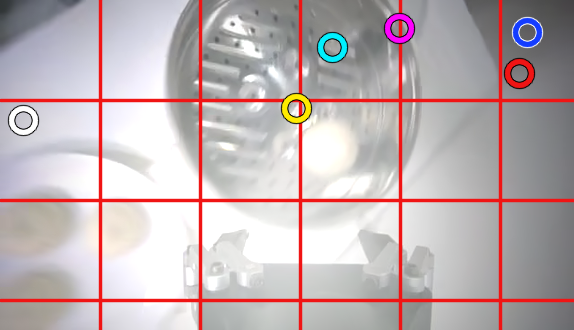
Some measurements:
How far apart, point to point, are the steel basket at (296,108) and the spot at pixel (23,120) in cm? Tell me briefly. Straight line: 39.0cm.
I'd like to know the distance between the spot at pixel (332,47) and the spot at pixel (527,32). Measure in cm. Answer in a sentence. They're about 47.6cm apart.
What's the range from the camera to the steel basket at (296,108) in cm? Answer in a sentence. It's 41.1cm away.
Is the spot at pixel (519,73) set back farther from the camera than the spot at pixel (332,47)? yes
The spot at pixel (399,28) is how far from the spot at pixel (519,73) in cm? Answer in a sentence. It's about 32.0cm.
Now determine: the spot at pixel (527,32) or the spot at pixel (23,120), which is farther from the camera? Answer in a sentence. The spot at pixel (527,32), it's more distant.
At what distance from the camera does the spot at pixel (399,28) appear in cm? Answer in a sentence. It's 38.5cm away.
